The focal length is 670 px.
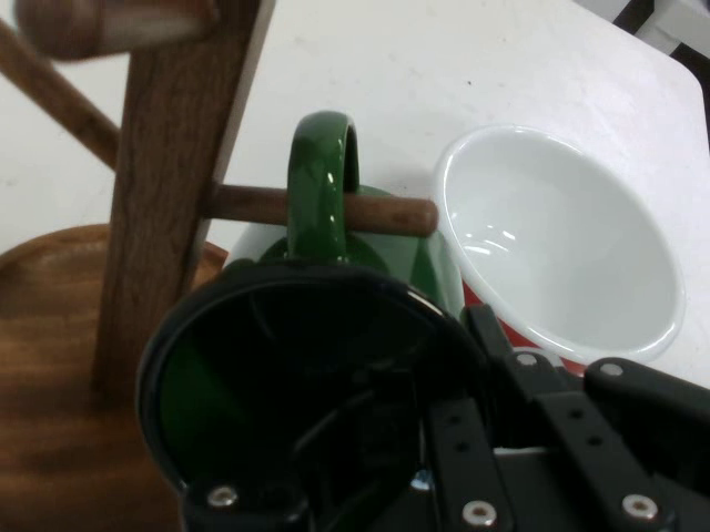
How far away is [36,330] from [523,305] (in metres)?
0.253

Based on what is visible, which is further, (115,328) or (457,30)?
(457,30)

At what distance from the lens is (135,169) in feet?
0.549

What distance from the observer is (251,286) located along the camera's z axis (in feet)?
0.464

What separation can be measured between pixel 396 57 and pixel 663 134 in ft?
0.834

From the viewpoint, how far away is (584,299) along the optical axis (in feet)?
1.249

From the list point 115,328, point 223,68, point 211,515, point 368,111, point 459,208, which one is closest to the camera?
point 211,515

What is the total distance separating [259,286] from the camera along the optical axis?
14.1 cm

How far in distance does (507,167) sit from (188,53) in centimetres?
27.3

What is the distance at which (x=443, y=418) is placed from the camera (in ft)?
0.397

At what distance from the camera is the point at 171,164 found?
0.163 m

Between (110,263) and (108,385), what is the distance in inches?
3.04

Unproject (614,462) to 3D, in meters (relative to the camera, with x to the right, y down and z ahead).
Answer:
(0.039, 0.030, 0.103)

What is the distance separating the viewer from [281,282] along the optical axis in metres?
0.141

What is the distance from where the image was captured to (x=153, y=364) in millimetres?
150

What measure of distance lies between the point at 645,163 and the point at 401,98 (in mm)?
217

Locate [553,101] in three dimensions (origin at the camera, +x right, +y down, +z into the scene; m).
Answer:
(0.157, -0.131, 0.538)

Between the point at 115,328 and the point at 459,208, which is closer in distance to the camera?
the point at 115,328

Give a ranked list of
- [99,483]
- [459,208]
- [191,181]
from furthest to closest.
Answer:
1. [459,208]
2. [99,483]
3. [191,181]

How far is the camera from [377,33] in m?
0.494

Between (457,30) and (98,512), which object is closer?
(98,512)

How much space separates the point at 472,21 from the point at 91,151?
1.451 ft

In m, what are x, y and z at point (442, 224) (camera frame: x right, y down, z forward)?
(0.039, -0.019, 0.306)
